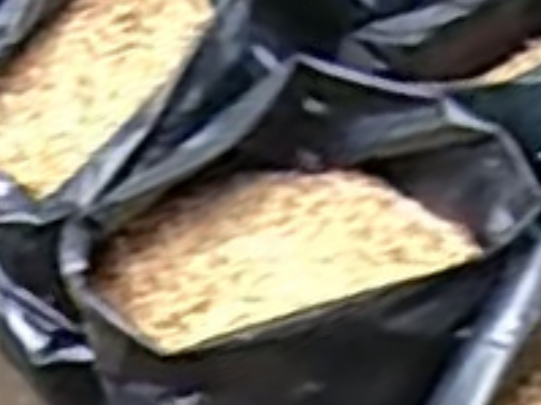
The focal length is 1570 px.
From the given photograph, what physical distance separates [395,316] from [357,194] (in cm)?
9.6

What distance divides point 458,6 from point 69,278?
0.236 metres

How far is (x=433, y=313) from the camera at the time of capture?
0.543m

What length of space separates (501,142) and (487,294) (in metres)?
0.064

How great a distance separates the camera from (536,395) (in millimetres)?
549

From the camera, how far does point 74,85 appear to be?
670 mm

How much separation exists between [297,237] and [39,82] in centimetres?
14.5

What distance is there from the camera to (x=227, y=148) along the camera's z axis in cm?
62.7

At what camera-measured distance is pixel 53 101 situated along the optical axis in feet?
2.191

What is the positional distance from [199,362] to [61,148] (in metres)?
0.152

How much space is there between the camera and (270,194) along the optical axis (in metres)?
0.631

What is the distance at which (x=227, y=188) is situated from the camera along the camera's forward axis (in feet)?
2.093

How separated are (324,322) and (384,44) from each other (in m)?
0.204

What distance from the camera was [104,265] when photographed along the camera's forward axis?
0.617 m

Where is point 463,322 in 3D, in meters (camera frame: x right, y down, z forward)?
(0.065, 0.041, 0.546)

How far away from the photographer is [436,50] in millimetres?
713

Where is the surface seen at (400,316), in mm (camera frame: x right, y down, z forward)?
(44, 39, 542)

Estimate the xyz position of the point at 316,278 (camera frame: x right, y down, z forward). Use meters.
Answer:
(0.017, 0.029, 0.595)
